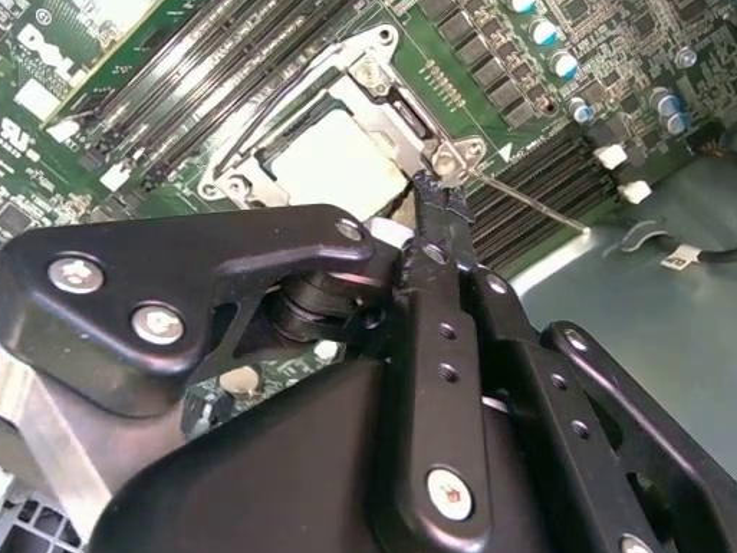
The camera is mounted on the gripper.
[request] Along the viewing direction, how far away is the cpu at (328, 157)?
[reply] About 21.9 cm
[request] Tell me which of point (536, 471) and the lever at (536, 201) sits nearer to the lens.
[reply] Point (536, 471)
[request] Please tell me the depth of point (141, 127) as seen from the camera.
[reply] About 21.7 cm
